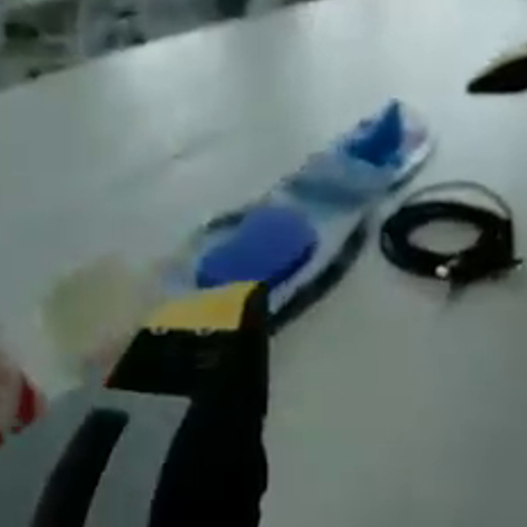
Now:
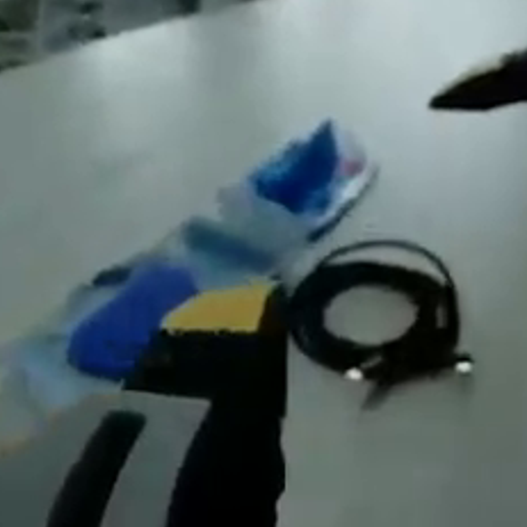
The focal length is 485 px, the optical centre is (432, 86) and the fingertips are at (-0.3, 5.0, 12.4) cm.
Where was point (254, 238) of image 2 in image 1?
[346, 188]
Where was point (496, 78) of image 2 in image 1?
out of view
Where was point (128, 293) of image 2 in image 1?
[246, 231]
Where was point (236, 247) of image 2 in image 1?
[332, 195]
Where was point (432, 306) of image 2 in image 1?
[493, 232]
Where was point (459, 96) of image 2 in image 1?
[495, 80]
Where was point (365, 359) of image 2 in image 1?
[448, 260]
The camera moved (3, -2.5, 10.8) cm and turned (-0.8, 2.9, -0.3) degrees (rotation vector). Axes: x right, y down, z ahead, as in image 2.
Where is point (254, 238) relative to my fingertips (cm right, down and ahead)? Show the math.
Match in image 1: (346, 188)
Lens distortion: too large to triangulate
Estimated depth ≈ 31.8 cm
Right of the camera ≈ -12.7 cm
Down from the camera ≈ 10.9 cm
From the fingertips = (right, down, depth) - fingertips = (-12.7, 10.9, 31.8) - (-0.3, 5.0, 12.4) = (-12.4, 5.9, 19.4) cm
Is that point where the fingertips would close? no
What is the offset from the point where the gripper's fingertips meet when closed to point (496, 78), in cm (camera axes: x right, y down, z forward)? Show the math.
Match in image 1: out of view, so can't triangulate
Estimated depth ≈ 27.8 cm
Right of the camera = (x - centre x) × depth / focal length = (496 - 432) × 27.8 / 485 = 3.7 cm
Down from the camera = (y - centre y) × depth / focal length = (78 - 86) × 27.8 / 485 = -0.5 cm
From the fingertips = (right, down, depth) - fingertips = (3.7, -0.5, 27.8) - (-0.3, 5.0, 12.4) = (4.0, -5.5, 15.4) cm
Is that point where the fingertips would close? no
